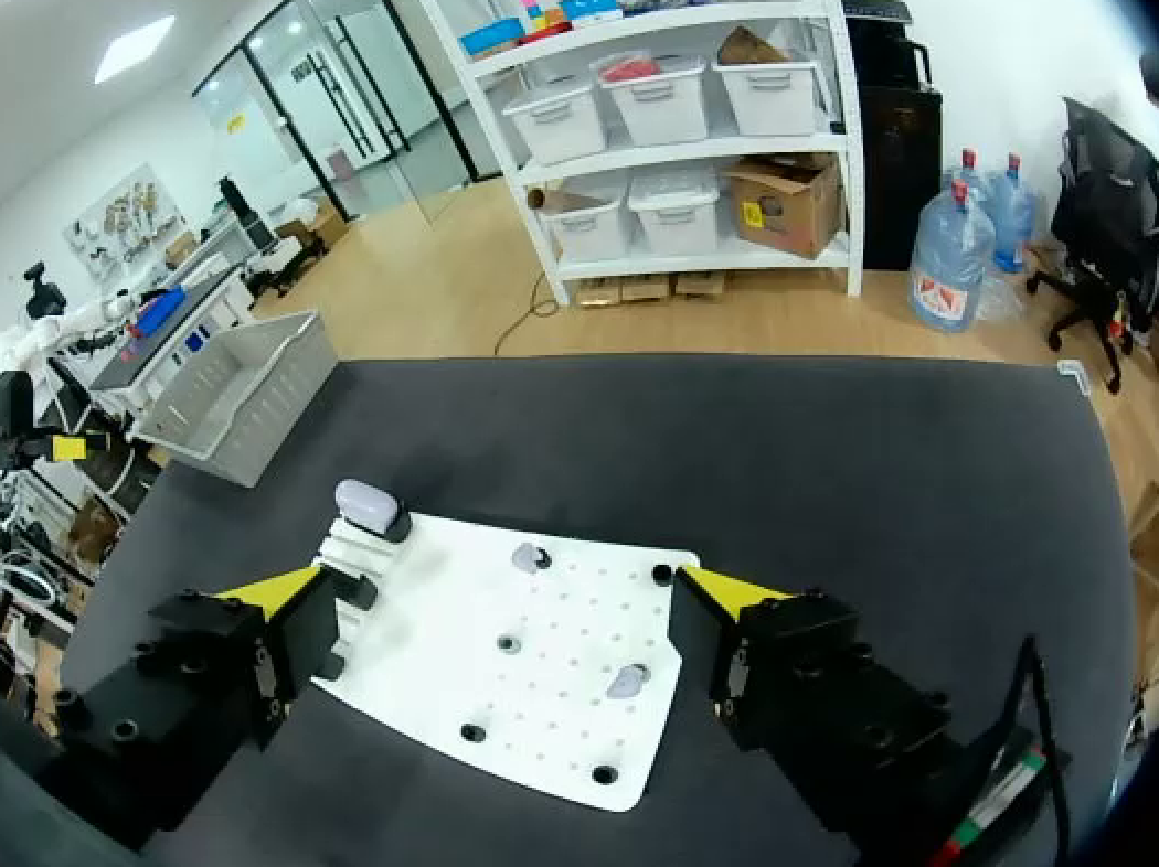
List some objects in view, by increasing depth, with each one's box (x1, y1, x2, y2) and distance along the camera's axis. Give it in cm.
- white perforated board: [316, 514, 698, 812]; 24.5 cm
- gray plastic bin: [135, 311, 338, 488]; 65.2 cm
- white plastic storage box: [713, 62, 817, 135]; 91.2 cm
- white plastic storage box: [600, 55, 709, 146]; 107.7 cm
- white metal shelf: [519, 110, 848, 185]; 110.0 cm
- brown cardboard box: [724, 154, 841, 258]; 115.1 cm
- white plastic storage box: [503, 77, 605, 163]; 123.5 cm
- white plastic storage box: [629, 168, 720, 258]; 134.7 cm
- white metal shelf: [559, 223, 850, 280]; 139.3 cm
- white plastic storage box: [543, 174, 631, 260]; 154.2 cm
- brown cardboard box: [676, 271, 726, 298]; 155.4 cm
- brown cardboard box: [276, 203, 347, 249]; 358.5 cm

